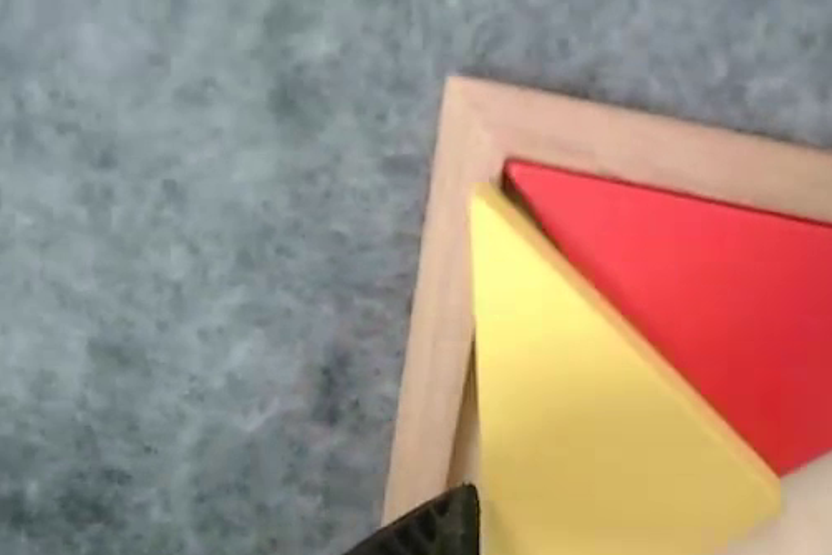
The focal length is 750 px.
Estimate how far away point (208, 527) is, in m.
0.152
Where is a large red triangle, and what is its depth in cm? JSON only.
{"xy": [811, 328], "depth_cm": 12.6}
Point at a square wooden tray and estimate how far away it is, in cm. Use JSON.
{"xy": [494, 121], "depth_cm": 11.6}
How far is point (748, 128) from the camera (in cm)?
11.8
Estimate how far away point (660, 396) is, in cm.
12.5
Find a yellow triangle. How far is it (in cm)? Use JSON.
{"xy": [617, 481], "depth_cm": 13.2}
